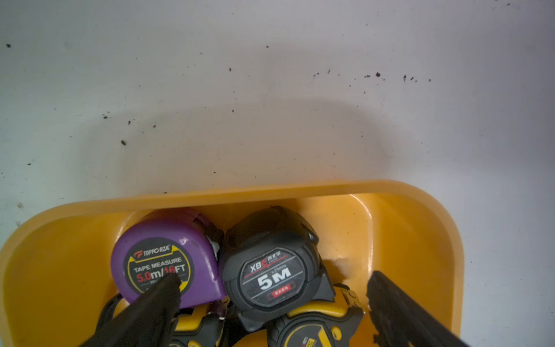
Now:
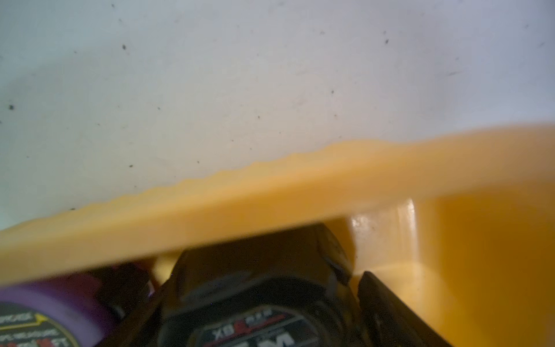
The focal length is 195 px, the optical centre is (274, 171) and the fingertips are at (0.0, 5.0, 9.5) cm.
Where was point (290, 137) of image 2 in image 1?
[309, 173]
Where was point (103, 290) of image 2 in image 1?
[206, 233]
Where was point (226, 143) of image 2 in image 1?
[274, 169]
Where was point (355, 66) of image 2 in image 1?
[346, 144]
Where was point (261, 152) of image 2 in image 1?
[292, 178]
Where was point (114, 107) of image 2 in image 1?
[216, 138]
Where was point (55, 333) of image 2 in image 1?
[179, 260]
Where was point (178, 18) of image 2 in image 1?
[264, 103]
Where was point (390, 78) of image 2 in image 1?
[362, 153]
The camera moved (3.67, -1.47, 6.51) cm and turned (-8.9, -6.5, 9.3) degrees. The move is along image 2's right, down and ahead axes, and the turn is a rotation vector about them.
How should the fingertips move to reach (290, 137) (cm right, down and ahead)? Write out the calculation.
Match in image 1: (309, 173)
Lens distortion: small
Without the rotation = (309, 173) rotated by (8.9, 6.5, -9.3) degrees = (330, 134)
Shift in x = 330 − 290 = 40 px
Pixels from centre = 330 − 274 = 56 px
Depth = (focal length × move right − pixels from centre × move ahead) / shift = (195 × 3.67 − 56 × 6.51) / 40 = (715.65 − 364.56) / 40 = 351.09 / 40 = 8.8 cm
Right of the camera ≈ 0.8 cm
Down from the camera ≈ -1.4 cm
Offset = (right, down, depth) − fingertips = (0.8, -1.4, 8.8) − (0.0, 5.0, 9.5) = (0.8, -6.4, -0.7) cm
Would closing now pinch that exact spot? no
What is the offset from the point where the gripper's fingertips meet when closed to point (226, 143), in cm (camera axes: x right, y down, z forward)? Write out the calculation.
Match in image 1: (274, 169)
Lens distortion: small
Without the rotation = (274, 169) rotated by (8.9, 6.5, -9.3) degrees = (293, 137)
Shift in x = 293 − 226 = 67 px
Pixels from centre = 293 − 274 = 19 px
Depth = (focal length × move right − pixels from centre × move ahead) / shift = (195 × 3.67 − 19 × 6.51) / 67 = (715.65 − 123.69) / 67 = 591.96 / 67 = 8.8 cm
Right of the camera = (x − centre x) × depth / focal length = (226 − 274) × 8.8 / 195 = -2.2 cm
Down from the camera = (y − centre y) × depth / focal length = (143 − 171) × 8.8 / 195 = -1.3 cm
Offset = (right, down, depth) − fingertips = (-2.2, -1.3, 8.8) − (0.0, 5.0, 9.5) = (-2.2, -6.3, -0.7) cm
Would closing now pinch that exact spot? no
